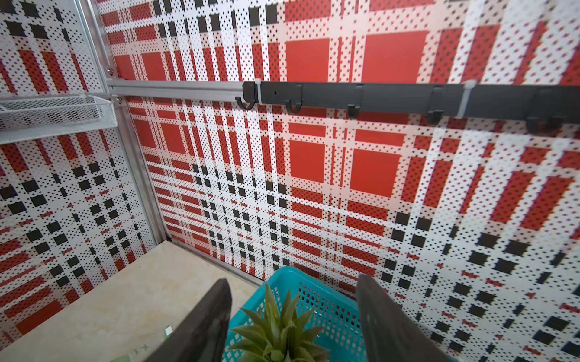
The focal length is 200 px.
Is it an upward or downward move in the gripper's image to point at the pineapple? down
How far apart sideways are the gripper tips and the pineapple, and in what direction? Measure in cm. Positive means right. -1.7
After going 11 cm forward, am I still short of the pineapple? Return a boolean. False
